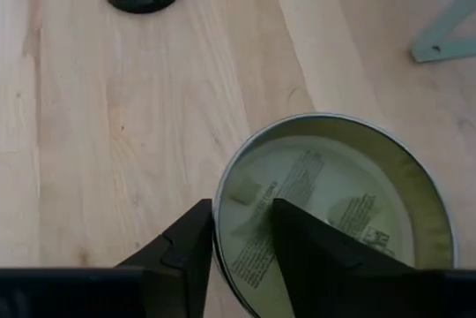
Give the depth of the pale greenish-gold can at pixel (334,212) relative to the camera. A rough figure will do. Spell it out. eleven centimetres
lateral delta fingertips to the pale greenish-gold can at pixel (334,212)
A rough figure will do. Spell it out. three centimetres to the right
